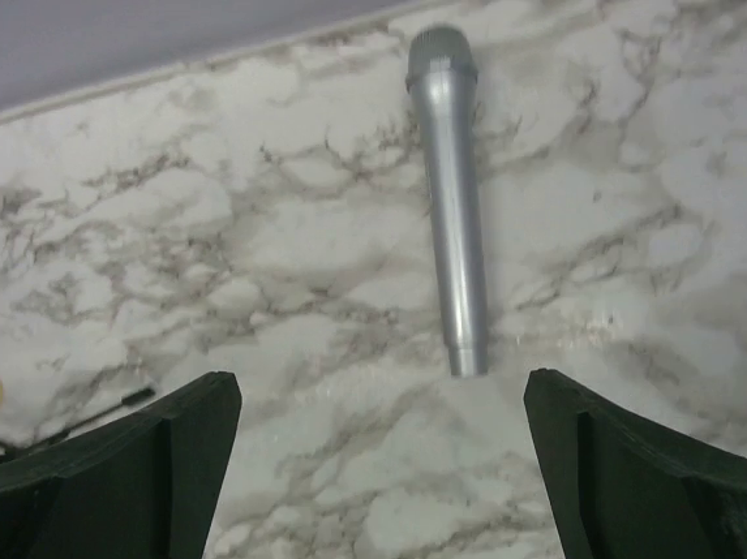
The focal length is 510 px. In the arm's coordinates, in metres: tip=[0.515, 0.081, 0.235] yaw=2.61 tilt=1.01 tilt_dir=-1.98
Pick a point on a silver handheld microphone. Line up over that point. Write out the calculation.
Silver handheld microphone: pixel (441, 64)
Where the gripper would land: (452, 381)
Offset right in the picture: about 0.003 m
Offset up in the picture: about 0.205 m
Picture right, in the arm's axes = (cos(yaw), sin(yaw)) = (cos(2.61), sin(2.61)) = (-0.862, 0.507)
Picture up, in the arm's axes = (-sin(yaw), cos(yaw)) = (-0.507, -0.862)
Move = offset right * picture right + offset up * picture up = 0.003 * (-0.862, 0.507) + 0.205 * (-0.507, -0.862) = (-0.107, -0.175) m
Target = tip + move = (0.515, 0.081) + (-0.107, -0.175) = (0.408, -0.094) m
Distance to move = sqrt((-0.107)^2 + (-0.175)^2) = 0.205 m
Lined up before the move (within 0.02 m)? 0.205 >= 0.02, so no
